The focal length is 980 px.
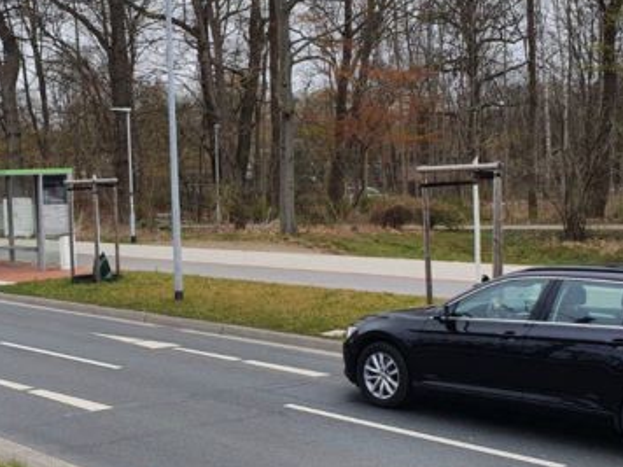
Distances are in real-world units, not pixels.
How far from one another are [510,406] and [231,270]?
1563cm

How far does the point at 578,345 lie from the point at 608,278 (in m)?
0.63

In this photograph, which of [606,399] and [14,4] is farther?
[14,4]

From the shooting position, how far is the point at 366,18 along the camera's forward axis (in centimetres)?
4065

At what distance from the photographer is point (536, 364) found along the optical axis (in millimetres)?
8696

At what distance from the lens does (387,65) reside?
47.6 metres

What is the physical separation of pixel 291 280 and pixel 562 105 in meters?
33.2

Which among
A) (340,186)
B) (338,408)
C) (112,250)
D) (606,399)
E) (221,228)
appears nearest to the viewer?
(606,399)

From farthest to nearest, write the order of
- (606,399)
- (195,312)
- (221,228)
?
(221,228) > (195,312) > (606,399)

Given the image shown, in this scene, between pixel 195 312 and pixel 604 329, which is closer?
pixel 604 329

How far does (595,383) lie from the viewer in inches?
328

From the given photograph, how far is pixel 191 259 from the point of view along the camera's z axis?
27251mm

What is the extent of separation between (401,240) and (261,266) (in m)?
9.92

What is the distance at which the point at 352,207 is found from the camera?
41.7 m

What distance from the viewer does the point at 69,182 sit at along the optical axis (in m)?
23.1

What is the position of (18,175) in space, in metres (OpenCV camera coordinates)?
(-7.40, -1.47, 24.03)

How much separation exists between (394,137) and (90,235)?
14081 millimetres

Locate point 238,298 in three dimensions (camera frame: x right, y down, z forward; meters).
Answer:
(-1.36, 1.20, 18.10)

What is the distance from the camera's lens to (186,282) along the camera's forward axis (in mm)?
20825

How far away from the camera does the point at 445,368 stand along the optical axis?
30.9 feet

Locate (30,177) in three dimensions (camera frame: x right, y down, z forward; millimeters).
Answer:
(-7127, -1432, 24192)

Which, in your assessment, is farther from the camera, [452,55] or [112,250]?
[452,55]

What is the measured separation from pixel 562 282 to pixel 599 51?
21.9 m
